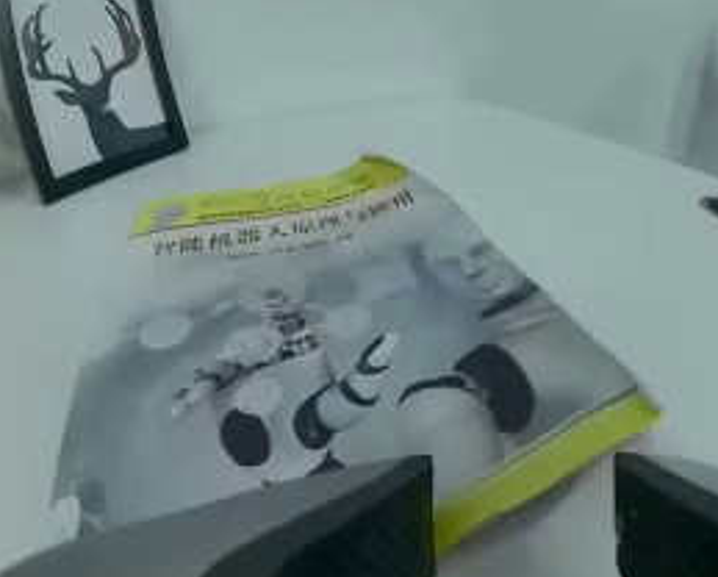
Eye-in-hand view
**From where the camera stands, is point (298, 76) or point (713, 181) closer?
1: point (713, 181)
2: point (298, 76)**
1

**the depth at point (245, 34)?
1: 46 centimeters
2: 95 centimeters
3: 22 centimeters**
1

**Am I right that point (564, 214) is closer to the camera than point (370, 262), or not?
1: No
2: Yes**
1

**Along the camera's viewing axis, how much farther is point (686, 112) than point (261, 126)?
1: 85 centimeters
2: 138 centimeters**
1

